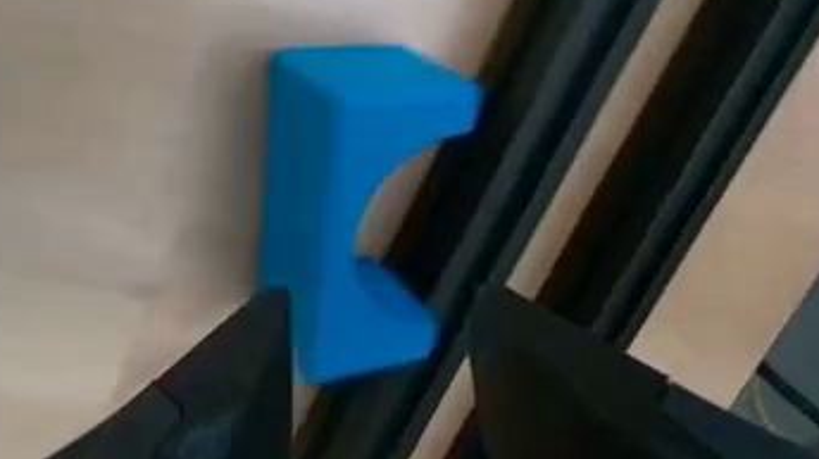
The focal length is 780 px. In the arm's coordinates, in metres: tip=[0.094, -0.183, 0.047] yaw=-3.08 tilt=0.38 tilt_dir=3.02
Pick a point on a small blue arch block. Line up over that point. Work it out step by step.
Small blue arch block: at (353, 205)
Going straight down, the gripper lands at: (241, 169)
Gap right in the image ≈ 0.014 m
Gap up in the image ≈ 0.000 m
Image right, in the arm's axes = (cos(yaw), sin(yaw)) = (cos(-3.08), sin(-3.08)) = (-0.998, -0.062)
Image up, in the arm's axes = (-sin(yaw), cos(yaw)) = (0.062, -0.998)
Move = gap right · image right + gap up · image up = 0.014 · (-0.998, -0.062) + 0.000 · (0.062, -0.998) = (-0.014, -0.001) m
Goal = tip + move = (0.094, -0.183) + (-0.014, -0.001) = (0.080, -0.184) m
Length of the move = √((-0.014)² + (-0.001)²) = 0.014 m
Lined up before moving (within 0.02 m)? 0.014 < 0.02, so yes
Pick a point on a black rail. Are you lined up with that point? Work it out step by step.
Black rail: at (548, 103)
Going straight down, the gripper lands at: (241, 169)
Gap right in the image ≈ 0.069 m
Gap up in the image ≈ 0.011 m
Image right, in the arm's axes = (cos(yaw), sin(yaw)) = (cos(-3.08), sin(-3.08)) = (-0.998, -0.062)
Image up, in the arm's axes = (-sin(yaw), cos(yaw)) = (0.062, -0.998)
Move = gap right · image right + gap up · image up = 0.069 · (-0.998, -0.062) + 0.011 · (0.062, -0.998) = (-0.068, -0.015) m
Goal = tip + move = (0.094, -0.183) + (-0.068, -0.015) = (0.026, -0.198) m
Length of the move = √((-0.068)² + (-0.015)²) = 0.070 m
Lined up (within 0.02 m)? 0.070 ≥ 0.02, so no
